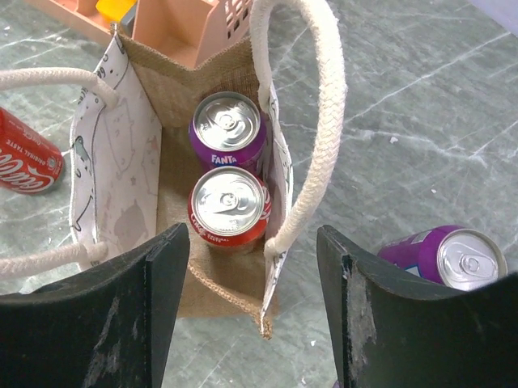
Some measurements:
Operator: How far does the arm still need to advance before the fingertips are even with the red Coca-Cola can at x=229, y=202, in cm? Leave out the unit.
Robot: 6.2
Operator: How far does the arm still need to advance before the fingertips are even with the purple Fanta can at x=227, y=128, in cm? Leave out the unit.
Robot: 11.7
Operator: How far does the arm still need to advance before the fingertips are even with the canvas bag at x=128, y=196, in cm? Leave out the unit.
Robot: 9.8
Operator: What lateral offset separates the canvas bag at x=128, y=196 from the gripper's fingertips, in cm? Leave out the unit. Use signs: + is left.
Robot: 12.2
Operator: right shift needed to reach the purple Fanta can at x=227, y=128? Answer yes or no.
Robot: No
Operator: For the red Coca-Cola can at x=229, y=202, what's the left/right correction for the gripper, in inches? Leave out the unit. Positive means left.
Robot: 0.9
